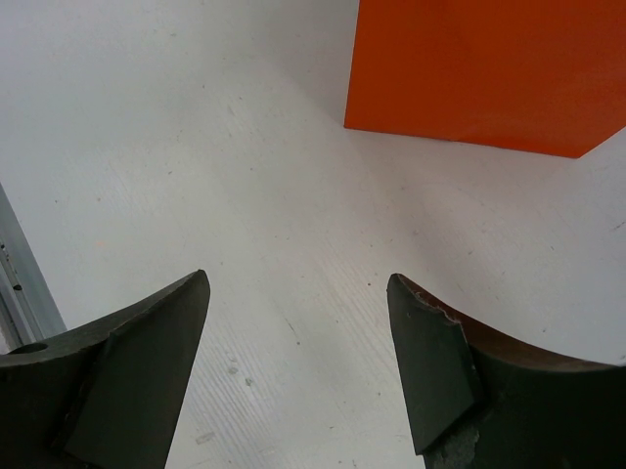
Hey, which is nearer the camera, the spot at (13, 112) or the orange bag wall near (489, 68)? the orange bag wall near (489, 68)
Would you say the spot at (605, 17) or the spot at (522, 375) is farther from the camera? the spot at (605, 17)
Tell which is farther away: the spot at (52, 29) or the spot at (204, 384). the spot at (52, 29)
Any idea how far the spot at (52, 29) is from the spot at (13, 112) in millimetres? approx. 94mm
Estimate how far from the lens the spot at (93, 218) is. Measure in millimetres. approx. 329mm
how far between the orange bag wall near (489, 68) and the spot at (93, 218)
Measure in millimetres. approx. 329mm
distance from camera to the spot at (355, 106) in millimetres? approx. 309mm
